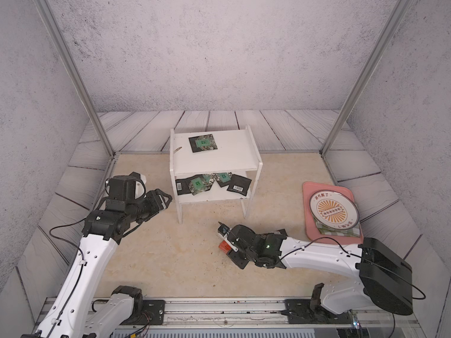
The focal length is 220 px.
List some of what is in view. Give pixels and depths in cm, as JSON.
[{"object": "green tea bag top shelf", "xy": [204, 142], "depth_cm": 80.0}, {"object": "black barcode tea bag", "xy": [182, 185], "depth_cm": 89.1}, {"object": "round patterned plate", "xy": [332, 209], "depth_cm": 98.6}, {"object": "green crumpled tea bag", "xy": [203, 183], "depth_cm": 88.7}, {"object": "metal base rail", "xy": [185, 318], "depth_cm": 73.9}, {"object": "black barcode tea bag", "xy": [237, 184], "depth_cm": 88.3}]
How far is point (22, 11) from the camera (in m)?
0.681
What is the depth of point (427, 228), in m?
0.699
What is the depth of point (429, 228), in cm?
69.2
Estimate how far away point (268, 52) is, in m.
0.887
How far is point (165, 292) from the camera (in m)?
0.793
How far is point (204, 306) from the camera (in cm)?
76.7
